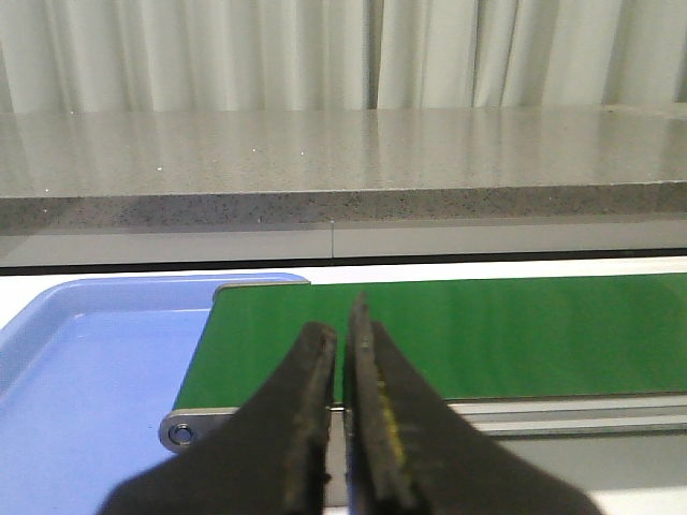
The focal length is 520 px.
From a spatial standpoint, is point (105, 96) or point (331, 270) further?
point (105, 96)

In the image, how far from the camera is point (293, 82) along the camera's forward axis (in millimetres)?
1153

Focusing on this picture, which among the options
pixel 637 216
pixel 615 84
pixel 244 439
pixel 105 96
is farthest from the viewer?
pixel 615 84

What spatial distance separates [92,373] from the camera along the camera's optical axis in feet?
1.45

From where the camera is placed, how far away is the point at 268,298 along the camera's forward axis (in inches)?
16.46

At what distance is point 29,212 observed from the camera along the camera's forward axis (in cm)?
59.1

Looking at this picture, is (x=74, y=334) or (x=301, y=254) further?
(x=301, y=254)

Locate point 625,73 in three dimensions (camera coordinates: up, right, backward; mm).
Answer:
(370, 649, -1228)

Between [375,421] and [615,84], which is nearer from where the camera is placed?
[375,421]

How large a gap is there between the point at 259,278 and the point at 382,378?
454mm

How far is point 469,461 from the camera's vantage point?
0.07 m

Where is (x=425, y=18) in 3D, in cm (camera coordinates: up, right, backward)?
(46.2, 17.4, -113.7)

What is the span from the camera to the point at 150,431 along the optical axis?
37.7 cm

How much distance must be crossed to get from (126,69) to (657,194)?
3.429 ft

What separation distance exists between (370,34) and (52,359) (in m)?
0.93

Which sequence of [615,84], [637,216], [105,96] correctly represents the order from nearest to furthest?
1. [637,216]
2. [105,96]
3. [615,84]

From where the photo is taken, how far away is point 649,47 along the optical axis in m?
1.19

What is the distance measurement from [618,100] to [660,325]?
102.8cm

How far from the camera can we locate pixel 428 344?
1.166 ft

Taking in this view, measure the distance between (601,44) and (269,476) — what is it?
130.7cm

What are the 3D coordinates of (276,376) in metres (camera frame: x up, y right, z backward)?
(-0.024, -0.012, -0.090)

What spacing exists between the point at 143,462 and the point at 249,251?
1.001 feet

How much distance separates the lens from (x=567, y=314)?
0.39 metres
